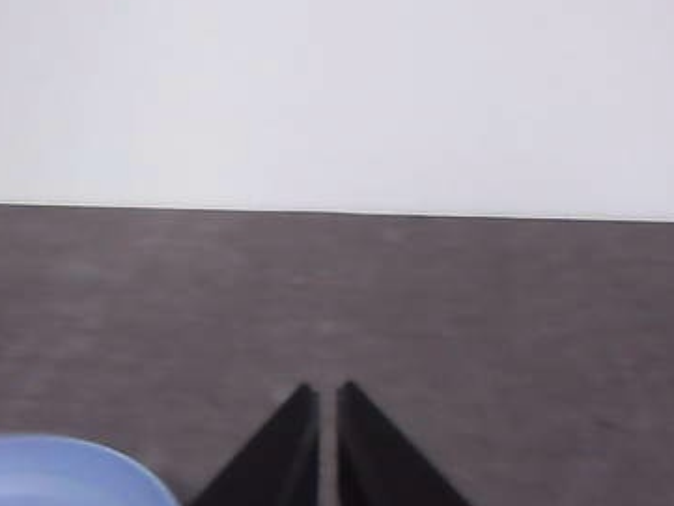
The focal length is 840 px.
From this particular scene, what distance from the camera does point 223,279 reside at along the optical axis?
658 millimetres

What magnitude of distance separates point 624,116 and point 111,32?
44.5cm

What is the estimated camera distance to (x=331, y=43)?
70.8 centimetres

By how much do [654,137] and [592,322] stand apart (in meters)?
0.208

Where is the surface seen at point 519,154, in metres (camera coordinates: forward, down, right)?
(0.732, -0.086, 0.159)

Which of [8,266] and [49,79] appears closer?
[8,266]

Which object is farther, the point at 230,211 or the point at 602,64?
the point at 230,211

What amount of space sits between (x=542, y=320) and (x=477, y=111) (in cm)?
21.0

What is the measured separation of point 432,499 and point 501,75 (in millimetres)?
651

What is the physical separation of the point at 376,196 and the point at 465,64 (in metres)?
0.145

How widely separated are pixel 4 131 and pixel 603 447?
588 mm

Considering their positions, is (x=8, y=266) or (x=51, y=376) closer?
(x=51, y=376)

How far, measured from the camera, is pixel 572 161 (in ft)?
2.395

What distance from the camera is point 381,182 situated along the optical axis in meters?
0.759

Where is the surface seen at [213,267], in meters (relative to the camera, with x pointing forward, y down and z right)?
(0.675, 0.012, -0.099)

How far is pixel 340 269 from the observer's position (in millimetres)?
670

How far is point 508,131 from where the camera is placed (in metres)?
0.724

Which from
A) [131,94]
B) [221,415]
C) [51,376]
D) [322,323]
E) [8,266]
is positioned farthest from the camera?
[131,94]

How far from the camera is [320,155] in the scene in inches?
29.71

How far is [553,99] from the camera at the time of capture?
27.84 inches

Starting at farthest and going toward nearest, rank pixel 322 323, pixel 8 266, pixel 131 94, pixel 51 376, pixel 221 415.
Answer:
1. pixel 131 94
2. pixel 8 266
3. pixel 322 323
4. pixel 51 376
5. pixel 221 415

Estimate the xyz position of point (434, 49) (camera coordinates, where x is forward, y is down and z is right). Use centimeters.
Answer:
(69.8, -17.1, 8.1)

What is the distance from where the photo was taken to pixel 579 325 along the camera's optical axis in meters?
0.592
